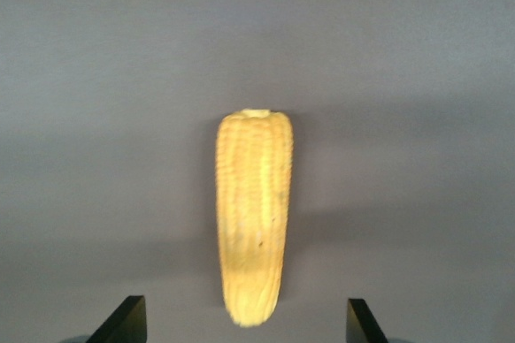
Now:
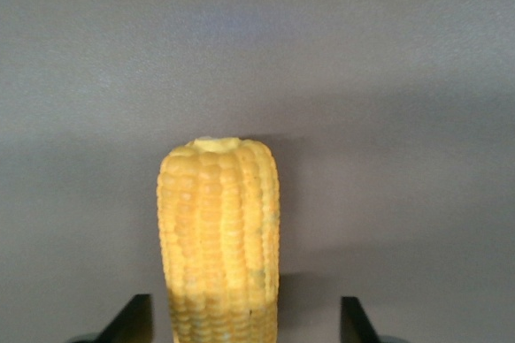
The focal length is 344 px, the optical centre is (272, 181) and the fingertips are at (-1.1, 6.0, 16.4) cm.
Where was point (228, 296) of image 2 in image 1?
[261, 208]
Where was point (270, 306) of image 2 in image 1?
[284, 219]
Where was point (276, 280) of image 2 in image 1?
[288, 205]
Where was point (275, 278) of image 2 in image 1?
[287, 203]
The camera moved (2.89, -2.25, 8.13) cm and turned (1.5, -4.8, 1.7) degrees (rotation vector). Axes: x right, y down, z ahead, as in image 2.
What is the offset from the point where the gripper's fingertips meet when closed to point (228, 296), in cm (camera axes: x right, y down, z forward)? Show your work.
Match in image 1: (261, 208)
Lens distortion: small
Corrected for the turn = (261, 208) rotated by (-1.5, 4.8, -1.7) degrees = (291, 217)
Parallax in y = 217 - 296 = -79 px
Pixels from centre = 217 - 181 = 36 px
Depth = (focal length · move down - pixels from centre · move ahead) / parallax = (344 · (-2.25) - 36 · 8.13) / (-79) = (-774 - 292.68) / (-79) = -1066.68 / (-79) = 13.5 cm
Right of the camera = (x - centre x) · depth / focal length = (228 - 272) · 13.5 / 344 = -1.7 cm
Down from the camera = (y - centre y) · depth / focal length = (296 - 181) · 13.5 / 344 = 4.5 cm
Offset = (right, down, depth) - fingertips = (-1.7, 4.5, 13.5) - (-1.1, 6.0, 16.4) = (-0.6, -1.5, -2.9) cm
Is that point where the fingertips would close? maybe
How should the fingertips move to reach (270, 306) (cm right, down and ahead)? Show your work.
Match in image 1: (284, 219)
Lens distortion: small
Corrected for the turn = (284, 219) rotated by (-1.5, 4.8, -1.7) degrees = (314, 228)
Parallax in y = 228 - 306 = -78 px
Pixels from centre = 228 - 181 = 47 px
Depth = (focal length · move down - pixels from centre · move ahead) / parallax = (344 · (-2.25) - 47 · 8.13) / (-78) = (-774 - 382.11) / (-78) = -1156.11 / (-78) = 14.8 cm
Right of the camera = (x - centre x) · depth / focal length = (270 - 272) · 14.8 / 344 = -0.1 cm
Down from the camera = (y - centre y) · depth / focal length = (306 - 181) · 14.8 / 344 = 5.4 cm
Offset = (right, down, depth) - fingertips = (-0.1, 5.4, 14.8) - (-1.1, 6.0, 16.4) = (1.0, -0.6, -1.6) cm
Is that point where the fingertips would close? yes
